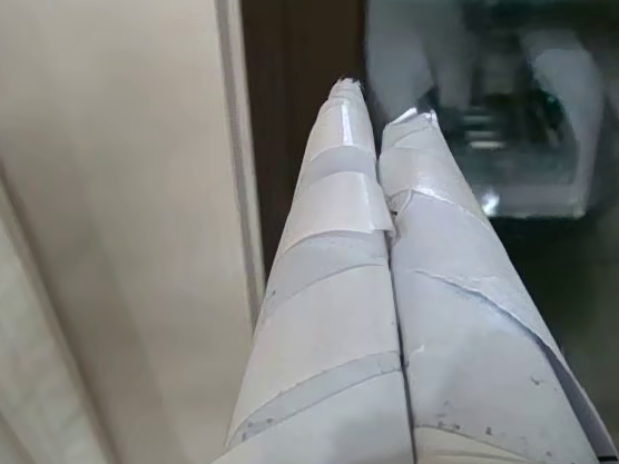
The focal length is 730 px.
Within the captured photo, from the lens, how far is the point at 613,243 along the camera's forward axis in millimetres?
816

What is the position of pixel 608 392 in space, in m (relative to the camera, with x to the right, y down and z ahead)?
(0.426, 0.228, 1.033)

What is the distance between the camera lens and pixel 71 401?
0.639 meters

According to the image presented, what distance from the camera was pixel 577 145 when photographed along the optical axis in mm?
711

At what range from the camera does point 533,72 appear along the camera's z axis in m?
0.651

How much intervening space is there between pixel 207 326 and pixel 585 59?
44.2 centimetres

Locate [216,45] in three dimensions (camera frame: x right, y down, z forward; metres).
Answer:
(-0.066, -0.133, 0.508)

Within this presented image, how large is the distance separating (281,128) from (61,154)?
0.197 meters

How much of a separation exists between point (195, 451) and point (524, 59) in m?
0.605

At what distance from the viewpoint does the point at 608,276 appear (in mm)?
858

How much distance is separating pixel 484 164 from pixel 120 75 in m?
0.380

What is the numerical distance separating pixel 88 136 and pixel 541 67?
0.401 metres

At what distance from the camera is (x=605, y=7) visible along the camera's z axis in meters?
0.605

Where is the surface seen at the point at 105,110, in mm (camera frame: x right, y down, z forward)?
(-155, -92, 545)

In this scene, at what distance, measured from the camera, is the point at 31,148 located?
0.568 metres

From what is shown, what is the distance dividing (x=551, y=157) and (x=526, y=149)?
0.098ft

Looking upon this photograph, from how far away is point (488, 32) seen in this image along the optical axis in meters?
0.621

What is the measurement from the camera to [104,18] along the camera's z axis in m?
0.491
